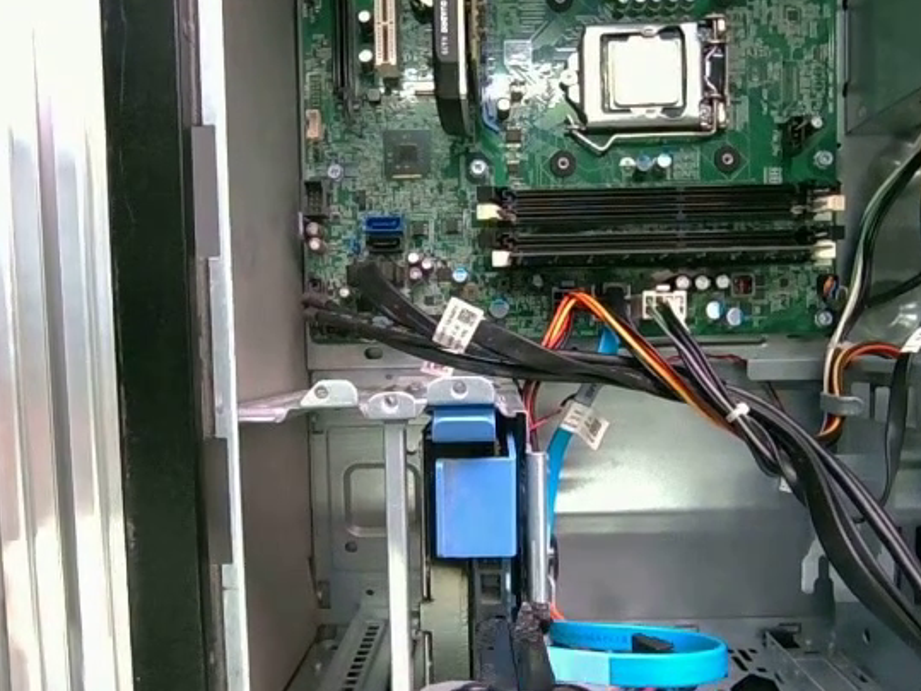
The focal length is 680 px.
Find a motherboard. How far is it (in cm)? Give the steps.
Location: (530, 132)
Edge pixels: (305, 151), (836, 151)
Span in pixels = 836 − 305 = 531 px
Real span ≈ 24.2 cm
Depth = focal length × real span ÷ span in pixels = 680 × 24.2 ÷ 531 = 31.0 cm
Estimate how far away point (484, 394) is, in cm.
17.4
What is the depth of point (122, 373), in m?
0.16
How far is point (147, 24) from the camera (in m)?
0.15
